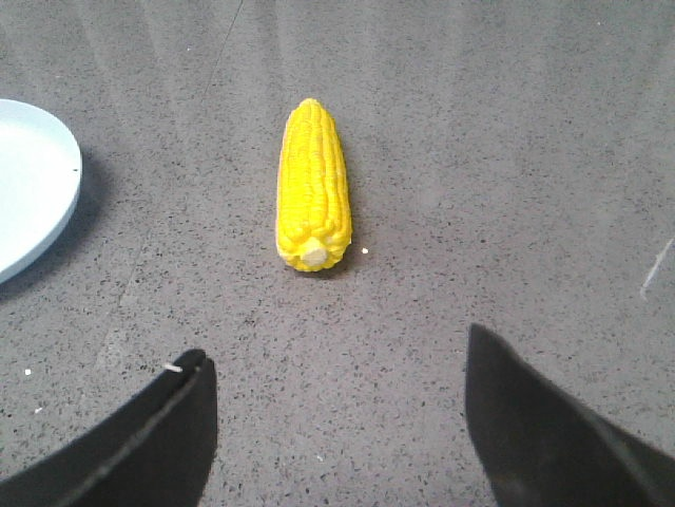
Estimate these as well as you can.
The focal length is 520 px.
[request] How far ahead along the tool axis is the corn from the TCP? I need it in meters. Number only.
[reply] 0.217
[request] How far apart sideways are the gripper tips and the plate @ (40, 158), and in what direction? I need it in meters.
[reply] left by 0.241
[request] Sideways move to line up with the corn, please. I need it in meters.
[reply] left by 0.018
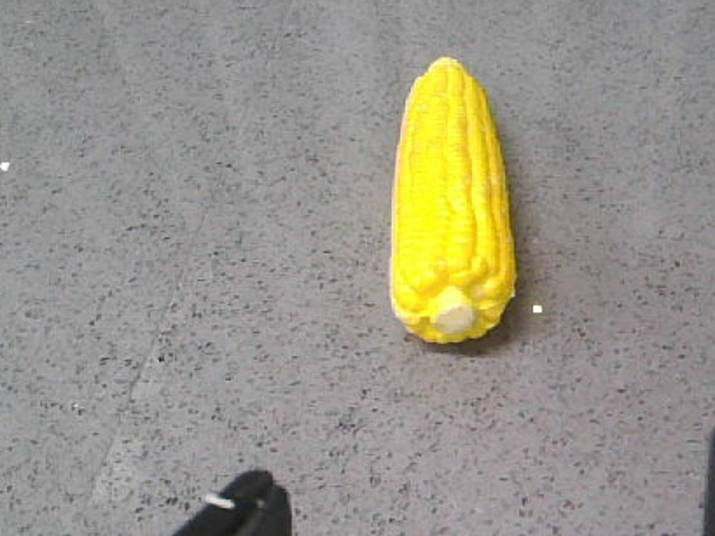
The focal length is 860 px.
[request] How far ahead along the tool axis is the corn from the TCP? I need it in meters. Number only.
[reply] 0.206
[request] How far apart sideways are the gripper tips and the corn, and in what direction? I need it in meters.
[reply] left by 0.018
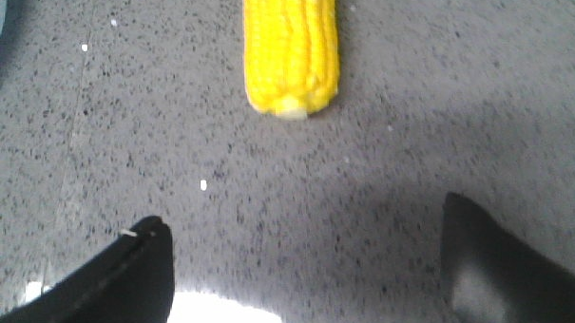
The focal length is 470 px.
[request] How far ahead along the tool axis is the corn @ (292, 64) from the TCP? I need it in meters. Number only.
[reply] 0.121
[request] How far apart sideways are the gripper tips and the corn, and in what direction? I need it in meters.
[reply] left by 0.008
